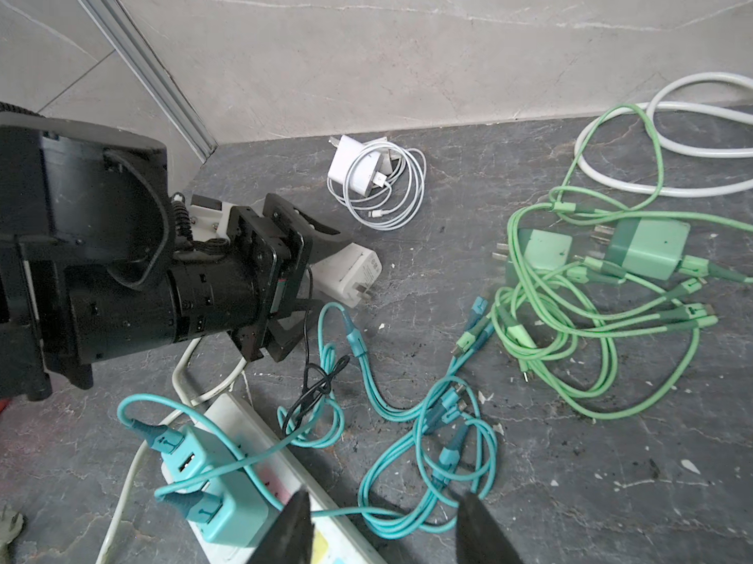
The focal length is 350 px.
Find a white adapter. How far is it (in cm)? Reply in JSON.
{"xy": [345, 275], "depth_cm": 33.7}
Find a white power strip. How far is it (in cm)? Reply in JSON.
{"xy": [345, 558], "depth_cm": 21.2}
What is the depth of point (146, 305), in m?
0.199
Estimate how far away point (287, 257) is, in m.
0.240
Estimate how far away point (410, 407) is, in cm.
28.1
